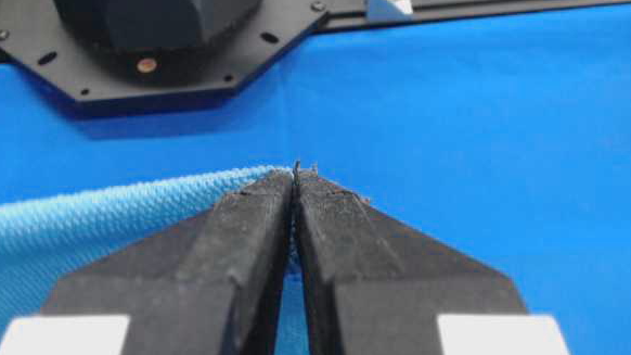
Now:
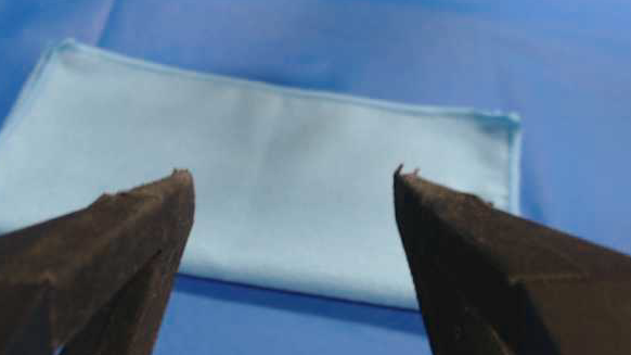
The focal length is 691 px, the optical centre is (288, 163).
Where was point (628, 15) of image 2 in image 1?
[486, 198]
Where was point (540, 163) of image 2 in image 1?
out of view
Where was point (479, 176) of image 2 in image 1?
out of view
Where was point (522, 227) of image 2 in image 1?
on the gripper
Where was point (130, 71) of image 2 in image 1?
out of view
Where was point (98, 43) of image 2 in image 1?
out of view
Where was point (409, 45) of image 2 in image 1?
out of view
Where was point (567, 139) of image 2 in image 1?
out of view
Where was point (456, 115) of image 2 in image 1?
out of view
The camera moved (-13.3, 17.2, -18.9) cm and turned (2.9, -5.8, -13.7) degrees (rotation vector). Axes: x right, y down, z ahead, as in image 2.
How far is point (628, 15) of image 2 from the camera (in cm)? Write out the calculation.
Match in image 1: (486, 198)
Lens distortion: small
Without the rotation = (486, 198) rotated by (-2.9, 5.8, 13.7) degrees = (546, 291)
Parallax in y = 291 - 15 = 276 px
Pixels from centre = 291 - 163 = 128 px
Depth = (focal length · move down - pixels from centre · move ahead) / parallax = (691 · 17.2 - 128 · (-18.9)) / 276 = (11885.2 - (-2419.2)) / 276 = 14304.4 / 276 = 51.8 cm
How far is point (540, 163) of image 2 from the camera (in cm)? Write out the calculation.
Match in image 1: out of view, so can't triangulate
Depth ≈ 41.3 cm
